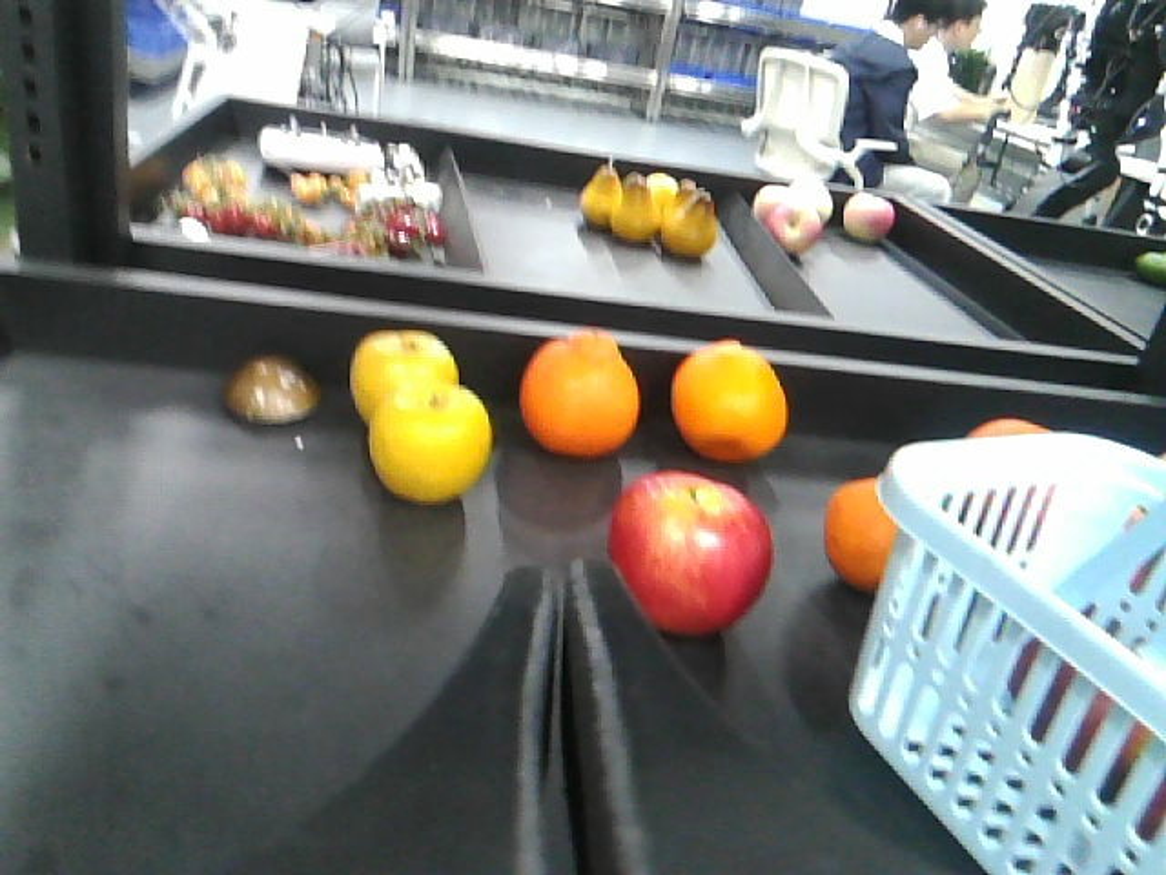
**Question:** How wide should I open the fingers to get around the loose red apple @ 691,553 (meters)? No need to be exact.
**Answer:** approximately 0.10 m

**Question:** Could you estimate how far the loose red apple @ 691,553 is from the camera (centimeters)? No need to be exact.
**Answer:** approximately 55 cm

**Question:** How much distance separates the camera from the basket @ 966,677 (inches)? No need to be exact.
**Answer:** approximately 18 in

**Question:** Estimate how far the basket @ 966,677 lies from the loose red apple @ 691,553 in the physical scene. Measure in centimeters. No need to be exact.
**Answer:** approximately 17 cm

